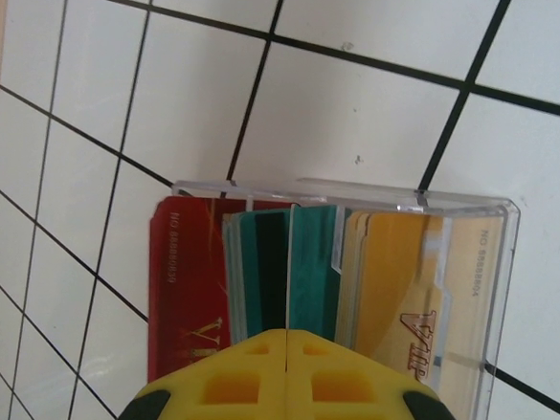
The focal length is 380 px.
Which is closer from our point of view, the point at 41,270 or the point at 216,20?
the point at 216,20

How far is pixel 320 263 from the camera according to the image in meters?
0.125

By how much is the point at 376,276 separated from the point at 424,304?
0.020m

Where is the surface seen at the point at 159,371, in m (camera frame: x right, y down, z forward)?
(-0.047, 0.064, 0.148)

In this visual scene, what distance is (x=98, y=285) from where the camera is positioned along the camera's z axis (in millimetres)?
296

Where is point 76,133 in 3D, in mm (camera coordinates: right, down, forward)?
(-160, -60, 296)

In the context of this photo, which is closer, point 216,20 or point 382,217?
point 382,217

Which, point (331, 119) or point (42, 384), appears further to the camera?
point (42, 384)

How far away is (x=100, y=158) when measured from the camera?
0.280 meters

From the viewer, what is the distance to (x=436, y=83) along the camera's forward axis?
0.153 meters

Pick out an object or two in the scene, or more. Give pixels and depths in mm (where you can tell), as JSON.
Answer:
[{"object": "clear rectangular plastic box", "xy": [360, 187]}, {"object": "red plastic card", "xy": [183, 287], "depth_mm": 143}, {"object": "tan-gold plastic card", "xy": [397, 287], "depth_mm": 124}]

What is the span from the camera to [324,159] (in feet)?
0.597

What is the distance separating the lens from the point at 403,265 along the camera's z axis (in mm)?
123

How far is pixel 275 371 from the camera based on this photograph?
71 millimetres

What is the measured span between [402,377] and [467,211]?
94 millimetres

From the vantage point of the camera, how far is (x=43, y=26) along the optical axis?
1.017 ft

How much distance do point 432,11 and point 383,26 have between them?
0.020 meters
